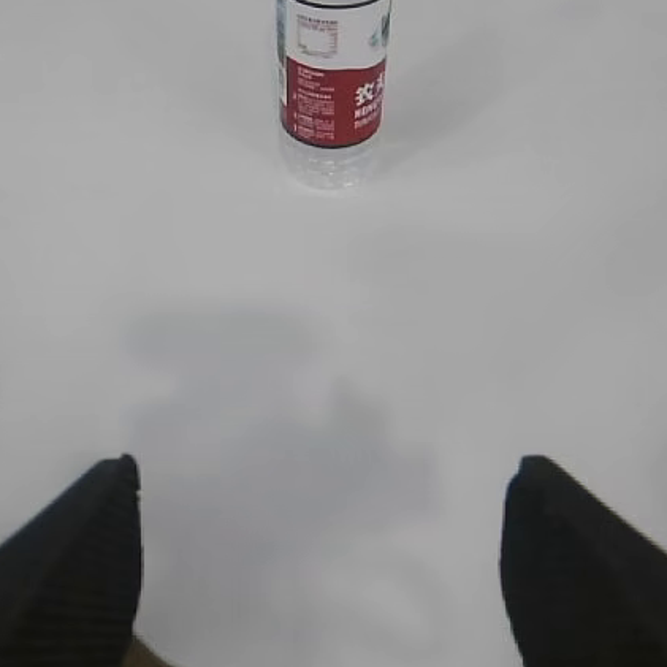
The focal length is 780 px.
For a two-finger grasp, how wide is the red-and-white label near 333,48, in centimetres?
around 6.0 centimeters
Using depth, how far is the bottle near 333,13 from the red-and-white label near 333,48, in centimetres?
around 2.0 centimeters
